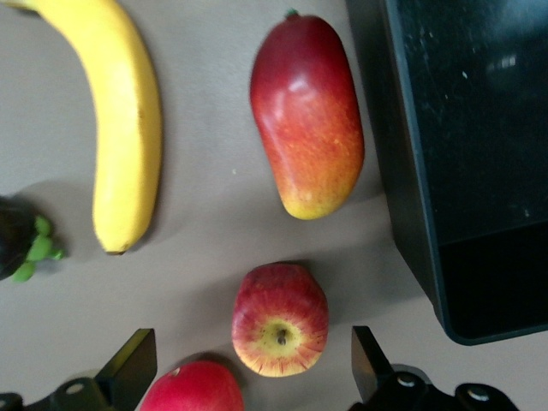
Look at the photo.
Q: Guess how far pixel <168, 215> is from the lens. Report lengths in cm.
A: About 25.2 cm.
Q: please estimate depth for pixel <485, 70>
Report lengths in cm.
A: Estimated at 22.1 cm.
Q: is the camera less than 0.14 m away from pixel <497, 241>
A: No
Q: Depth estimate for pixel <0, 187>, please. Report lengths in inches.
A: 9.9 in.
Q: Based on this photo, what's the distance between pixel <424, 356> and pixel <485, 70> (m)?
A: About 0.221 m.
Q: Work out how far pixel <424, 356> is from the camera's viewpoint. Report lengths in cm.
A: That's 27.1 cm.
